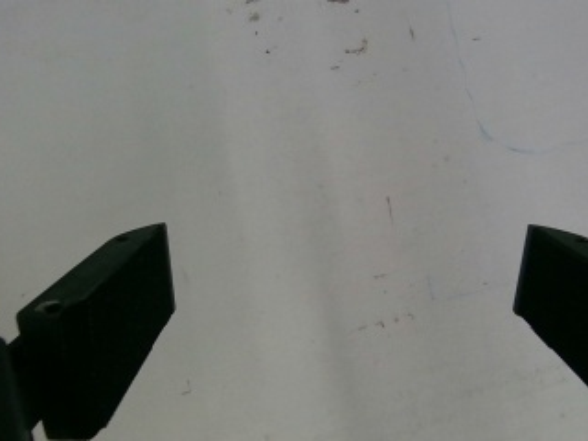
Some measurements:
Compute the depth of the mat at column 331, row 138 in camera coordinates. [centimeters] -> 23.6
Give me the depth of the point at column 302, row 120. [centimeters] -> 23.6
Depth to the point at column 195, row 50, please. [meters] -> 0.239
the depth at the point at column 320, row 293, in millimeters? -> 231
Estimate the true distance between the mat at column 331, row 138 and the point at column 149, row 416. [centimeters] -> 19.2
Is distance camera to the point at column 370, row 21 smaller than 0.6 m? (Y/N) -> Y
